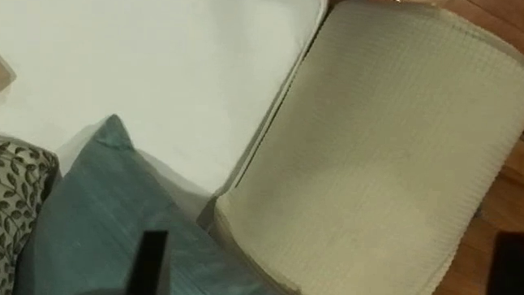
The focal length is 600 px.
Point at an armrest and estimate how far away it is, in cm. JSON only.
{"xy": [347, 206], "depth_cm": 65.0}
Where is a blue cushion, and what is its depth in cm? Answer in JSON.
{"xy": [109, 202], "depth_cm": 70.2}
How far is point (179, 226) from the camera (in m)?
0.699
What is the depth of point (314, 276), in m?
0.659
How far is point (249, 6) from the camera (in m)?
0.761
